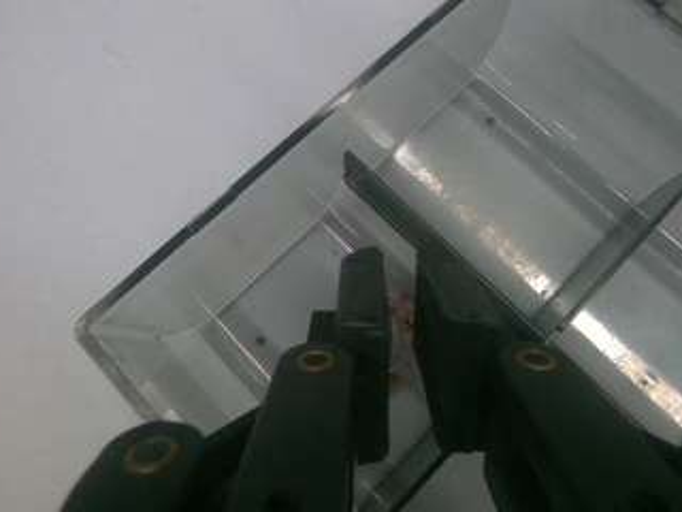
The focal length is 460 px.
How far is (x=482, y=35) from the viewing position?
0.114m

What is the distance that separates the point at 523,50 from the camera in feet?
0.443

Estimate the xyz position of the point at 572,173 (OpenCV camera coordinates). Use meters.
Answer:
(0.065, -0.023, 0.129)

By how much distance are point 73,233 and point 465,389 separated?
115 mm

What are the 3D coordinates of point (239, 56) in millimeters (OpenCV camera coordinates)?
(-31, -62, 143)

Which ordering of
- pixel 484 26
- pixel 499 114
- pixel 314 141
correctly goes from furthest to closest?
pixel 499 114 → pixel 484 26 → pixel 314 141

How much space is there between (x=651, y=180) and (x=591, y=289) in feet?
0.122

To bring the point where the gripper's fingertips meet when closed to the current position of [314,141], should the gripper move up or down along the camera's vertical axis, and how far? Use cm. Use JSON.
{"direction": "up", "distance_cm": 2.8}

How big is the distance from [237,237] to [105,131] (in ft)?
0.236

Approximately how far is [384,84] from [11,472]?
5.07 inches

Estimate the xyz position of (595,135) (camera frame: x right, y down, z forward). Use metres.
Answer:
(0.072, -0.034, 0.130)

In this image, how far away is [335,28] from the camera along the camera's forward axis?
0.475 feet

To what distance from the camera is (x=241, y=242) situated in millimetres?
100

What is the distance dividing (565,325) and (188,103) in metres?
0.123

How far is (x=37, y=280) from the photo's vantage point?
0.127 metres

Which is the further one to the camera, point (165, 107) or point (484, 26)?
point (165, 107)

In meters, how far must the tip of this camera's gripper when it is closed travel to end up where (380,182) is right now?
0.026

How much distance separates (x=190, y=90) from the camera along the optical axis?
5.54 inches

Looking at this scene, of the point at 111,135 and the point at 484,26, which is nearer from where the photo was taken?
the point at 484,26

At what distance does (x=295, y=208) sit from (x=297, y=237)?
0.061ft

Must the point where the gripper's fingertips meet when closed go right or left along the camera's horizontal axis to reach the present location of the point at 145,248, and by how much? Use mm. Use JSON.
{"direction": "left", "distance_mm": 65}

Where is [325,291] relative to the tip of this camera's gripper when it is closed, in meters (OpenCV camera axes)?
(-0.015, 0.003, 0.010)

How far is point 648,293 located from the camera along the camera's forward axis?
121 mm

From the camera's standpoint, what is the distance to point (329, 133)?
9.1cm

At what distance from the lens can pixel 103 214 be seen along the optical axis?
13.2 cm

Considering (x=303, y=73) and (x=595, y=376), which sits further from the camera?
(x=303, y=73)

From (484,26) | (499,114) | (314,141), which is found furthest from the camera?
(499,114)
